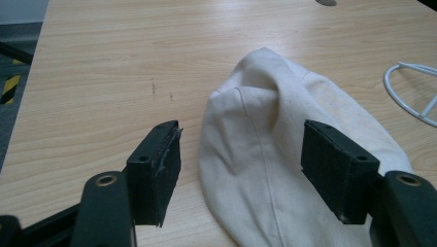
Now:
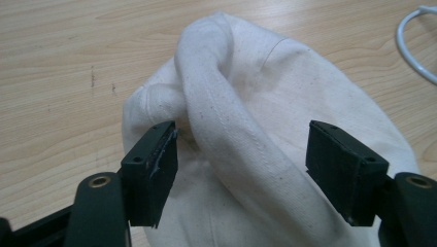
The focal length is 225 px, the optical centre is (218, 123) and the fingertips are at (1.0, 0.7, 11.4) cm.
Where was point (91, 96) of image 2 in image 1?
[153, 100]
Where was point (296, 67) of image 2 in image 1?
[319, 92]
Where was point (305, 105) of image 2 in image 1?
[326, 119]
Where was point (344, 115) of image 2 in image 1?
[355, 128]
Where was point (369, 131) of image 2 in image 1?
[373, 140]
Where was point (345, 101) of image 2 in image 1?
[355, 118]
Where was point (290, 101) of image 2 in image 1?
[315, 115]
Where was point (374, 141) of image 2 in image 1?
[377, 148]
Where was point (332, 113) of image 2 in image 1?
[346, 126]
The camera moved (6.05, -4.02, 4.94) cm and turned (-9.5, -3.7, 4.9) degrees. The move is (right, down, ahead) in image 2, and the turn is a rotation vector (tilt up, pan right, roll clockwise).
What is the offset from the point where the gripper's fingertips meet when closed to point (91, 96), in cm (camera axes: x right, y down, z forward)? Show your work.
In image 1: (153, 100)
Lens distortion: small
Without the rotation = (153, 100) rotated by (9.5, 3.7, -4.9) degrees = (163, 67)
Disparity in x = 163 - 91 = 72 px
Pixels from centre = 163 - 218 = -55 px
Depth = (focal length * move right - pixels from centre * move ahead) / disparity = (225 * 6.05 - (-55) * 4.94) / 72 = (1361.25 - (-271.7)) / 72 = 1632.95 / 72 = 22.7 cm
Right of the camera ~ -13.0 cm
Down from the camera ~ -2.8 cm
From the fingertips = (right, down, depth) - fingertips = (-13.0, -2.8, 22.7) - (1.0, 0.7, 11.4) = (-14.0, -3.5, 11.3) cm
Between the fingers? no
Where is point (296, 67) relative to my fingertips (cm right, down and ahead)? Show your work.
In image 1: (319, 92)
Lens distortion: small
Without the rotation = (319, 92) rotated by (9.5, 3.7, -4.9) degrees = (337, 41)
Disparity in x = 337 - 296 = 41 px
Pixels from centre = 337 - 218 = 119 px
Depth = (focal length * move right - pixels from centre * move ahead) / disparity = (225 * 6.05 - 119 * 4.94) / 41 = (1361.25 - 587.86) / 41 = 773.39 / 41 = 18.9 cm
Right of the camera = (x - centre x) * depth / focal length = (296 - 218) * 18.9 / 225 = 6.6 cm
Down from the camera = (y - centre y) * depth / focal length = (67 - 123) * 18.9 / 225 = -4.7 cm
From the fingertips = (right, down, depth) - fingertips = (6.6, -4.7, 18.9) - (1.0, 0.7, 11.4) = (5.6, -5.4, 7.5) cm
Between the fingers? no
